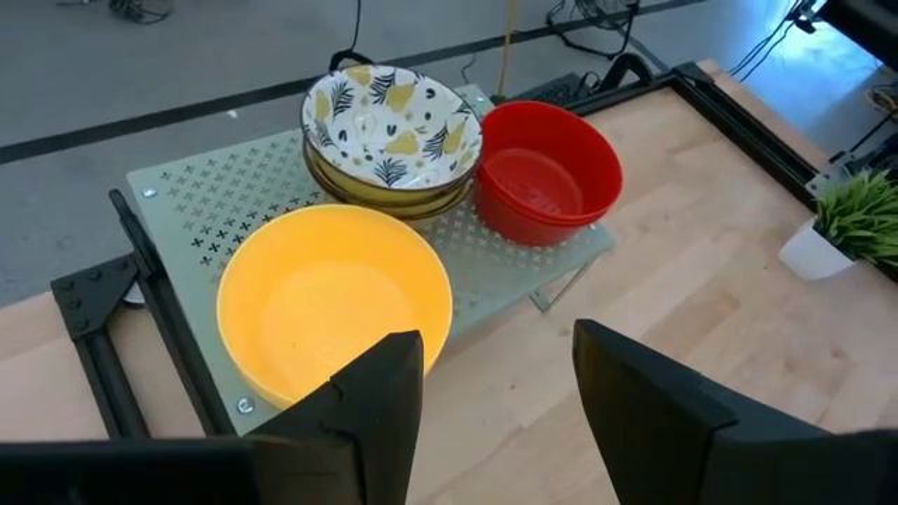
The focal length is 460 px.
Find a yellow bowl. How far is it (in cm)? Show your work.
Location: (334, 309)
Edges: (217, 326), (445, 271)
Apparent span = √((445 − 217)² + (326 − 271)²) = 235 px
Physical span ≈ 11.8 cm
Depth = focal length × physical span ÷ apparent span = 460 × 11.8 ÷ 235 = 23.1 cm
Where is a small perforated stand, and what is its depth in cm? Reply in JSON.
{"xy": [197, 211], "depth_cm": 31.8}
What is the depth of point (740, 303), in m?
0.578
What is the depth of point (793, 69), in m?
2.796
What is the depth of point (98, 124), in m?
1.479
